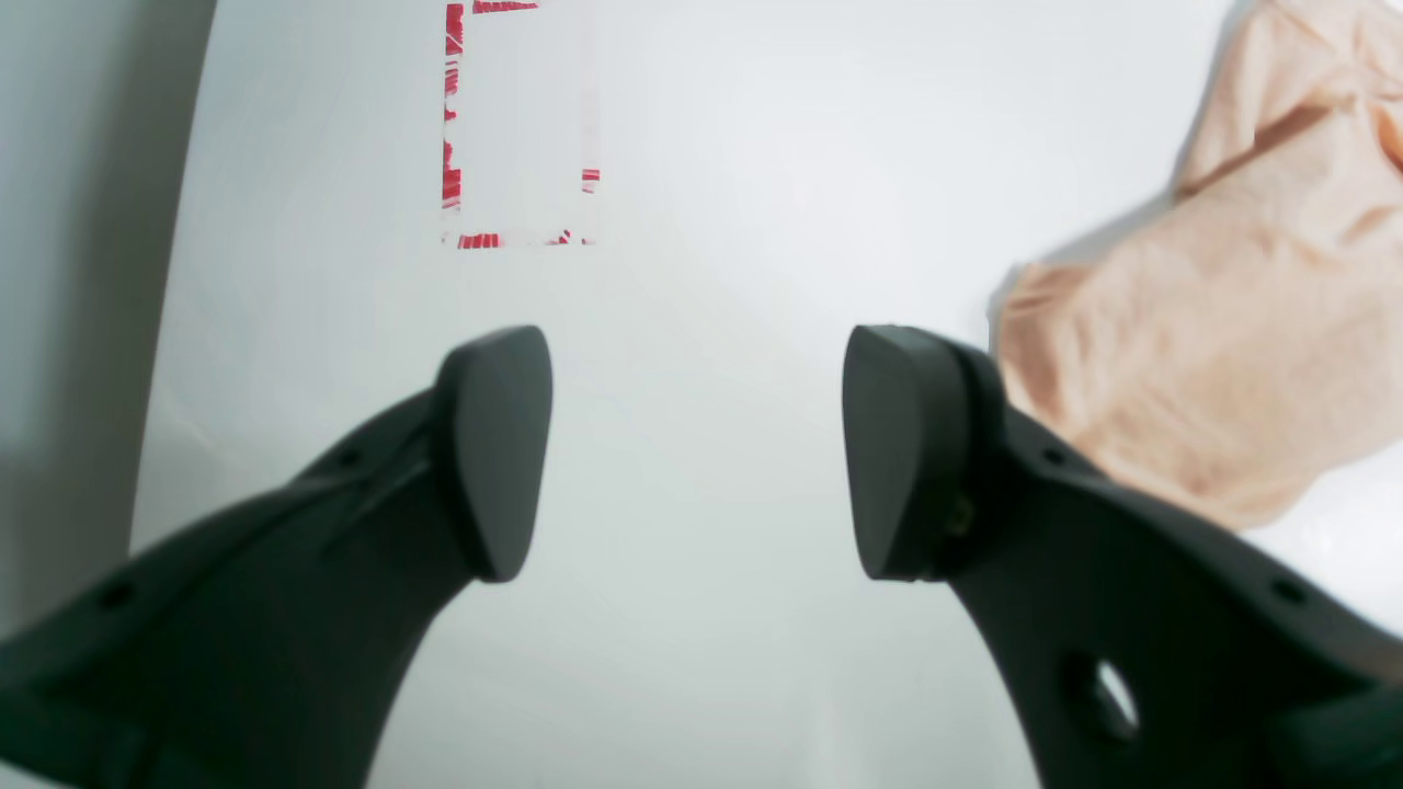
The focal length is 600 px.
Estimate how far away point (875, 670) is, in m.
0.254
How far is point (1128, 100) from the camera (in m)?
0.313
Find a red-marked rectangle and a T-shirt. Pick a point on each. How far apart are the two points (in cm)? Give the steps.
Red-marked rectangle: at (514, 119), depth ≈ 32.4 cm
T-shirt: at (1227, 330), depth ≈ 27.9 cm
Offset across the image ≈ 37.2 cm
Depth offset = 32.4 - 27.9 = 4.5 cm
Total distance = sqrt(offset across the image^2 + depth offset^2) = sqrt(37.2^2 + 4.5^2) = 37.5 cm
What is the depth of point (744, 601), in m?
0.263
